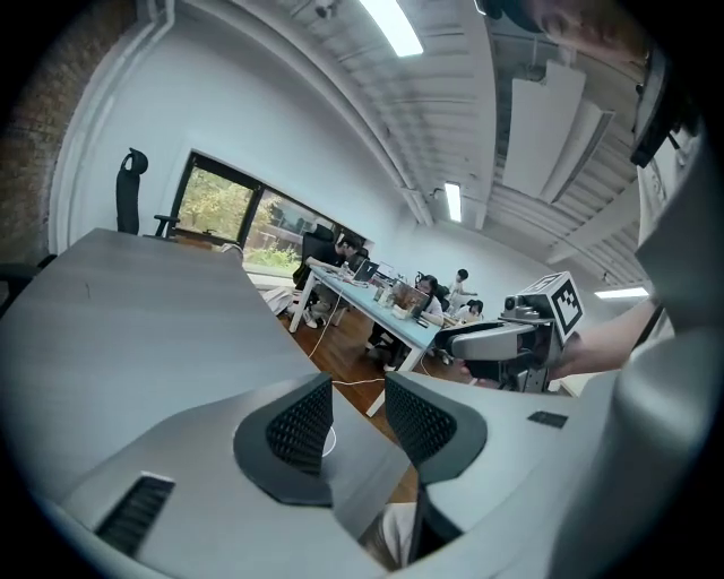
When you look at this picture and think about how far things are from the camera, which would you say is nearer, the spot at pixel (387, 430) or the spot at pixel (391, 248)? spot at pixel (387, 430)
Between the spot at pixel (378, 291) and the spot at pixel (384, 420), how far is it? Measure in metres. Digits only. 1.04
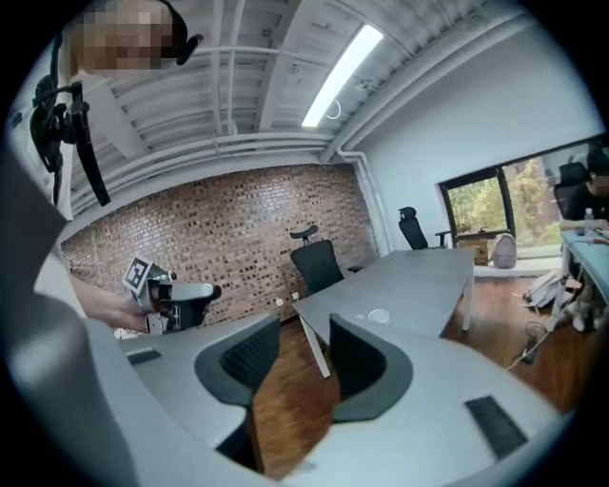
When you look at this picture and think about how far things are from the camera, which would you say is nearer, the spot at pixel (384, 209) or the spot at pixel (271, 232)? spot at pixel (271, 232)
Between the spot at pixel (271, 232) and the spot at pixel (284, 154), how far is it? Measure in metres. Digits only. 1.30
